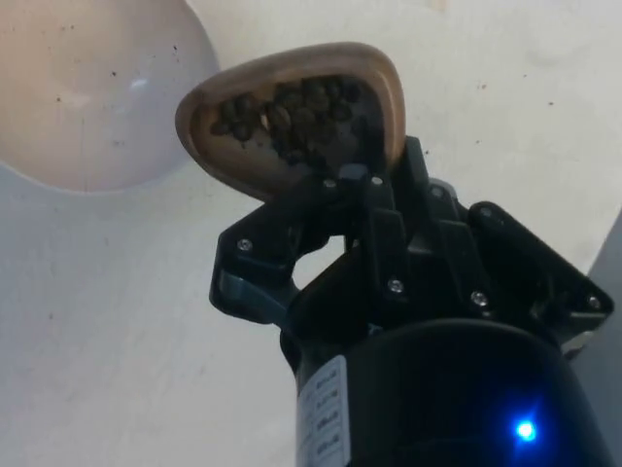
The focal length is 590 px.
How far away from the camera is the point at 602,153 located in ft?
1.69

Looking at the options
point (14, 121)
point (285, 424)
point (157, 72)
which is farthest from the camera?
point (285, 424)

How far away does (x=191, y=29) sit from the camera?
1.100ft

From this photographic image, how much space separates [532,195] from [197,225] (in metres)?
0.29

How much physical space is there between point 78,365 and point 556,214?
42.5 cm

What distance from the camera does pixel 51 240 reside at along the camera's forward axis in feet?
1.25

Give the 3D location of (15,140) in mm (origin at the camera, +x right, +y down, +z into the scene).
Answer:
(-152, -53, 305)

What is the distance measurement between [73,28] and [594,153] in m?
0.42

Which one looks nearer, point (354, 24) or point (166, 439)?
point (354, 24)

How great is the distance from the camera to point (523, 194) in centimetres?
51.1

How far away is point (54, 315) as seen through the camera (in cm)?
41.5

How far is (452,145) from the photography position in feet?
1.49

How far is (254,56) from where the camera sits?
35.9 centimetres

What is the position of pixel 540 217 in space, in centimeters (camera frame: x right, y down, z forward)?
(20.5, -2.4, 53.6)

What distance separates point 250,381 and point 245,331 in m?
0.06

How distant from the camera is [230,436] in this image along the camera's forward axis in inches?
22.13

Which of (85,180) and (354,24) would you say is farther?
(354,24)

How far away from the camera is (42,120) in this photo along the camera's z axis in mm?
327

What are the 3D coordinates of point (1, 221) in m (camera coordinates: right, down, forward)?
(-0.189, -0.014, 0.363)

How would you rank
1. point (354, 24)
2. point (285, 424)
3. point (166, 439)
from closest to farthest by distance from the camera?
point (354, 24)
point (166, 439)
point (285, 424)

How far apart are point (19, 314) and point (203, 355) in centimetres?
14.4

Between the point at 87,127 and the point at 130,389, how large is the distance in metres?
0.23

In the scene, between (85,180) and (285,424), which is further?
(285,424)
